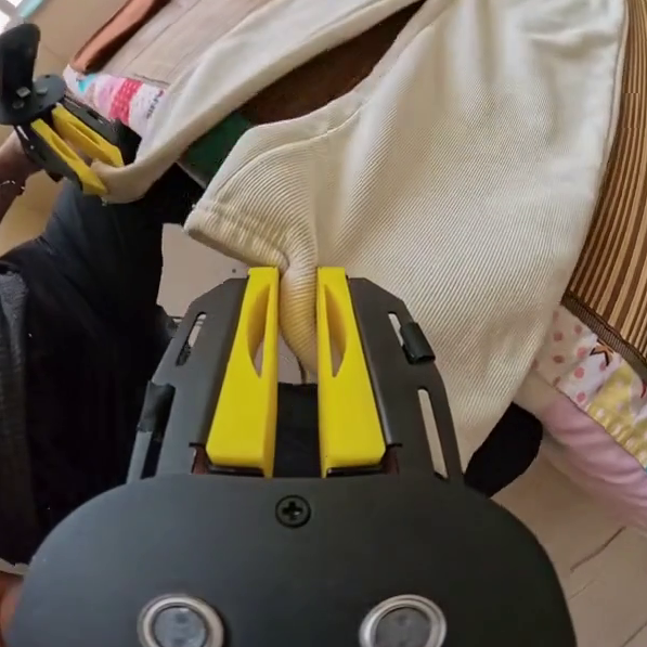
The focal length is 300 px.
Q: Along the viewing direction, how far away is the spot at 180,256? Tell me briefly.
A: 1173 mm.
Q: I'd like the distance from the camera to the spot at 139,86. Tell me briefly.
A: 423 mm from the camera.
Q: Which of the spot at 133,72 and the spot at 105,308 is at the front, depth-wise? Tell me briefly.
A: The spot at 105,308 is in front.
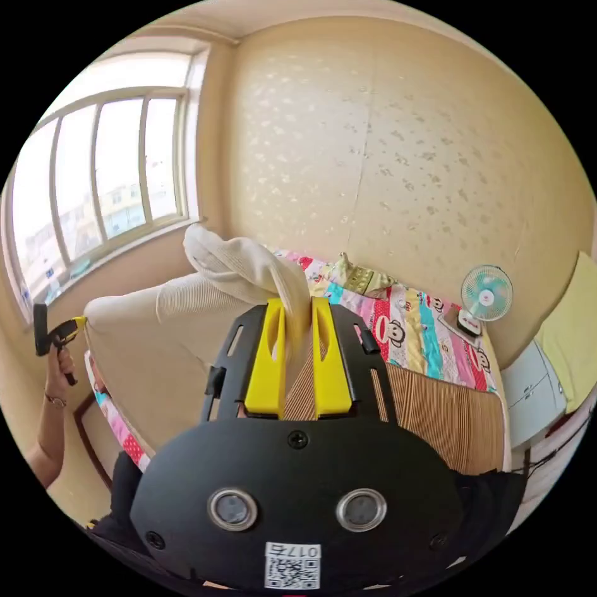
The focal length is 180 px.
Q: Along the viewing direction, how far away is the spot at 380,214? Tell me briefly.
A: 1154 mm.
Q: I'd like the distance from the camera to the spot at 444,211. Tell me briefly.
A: 893 mm from the camera.
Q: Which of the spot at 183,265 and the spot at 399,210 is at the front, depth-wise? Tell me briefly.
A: The spot at 399,210 is in front.
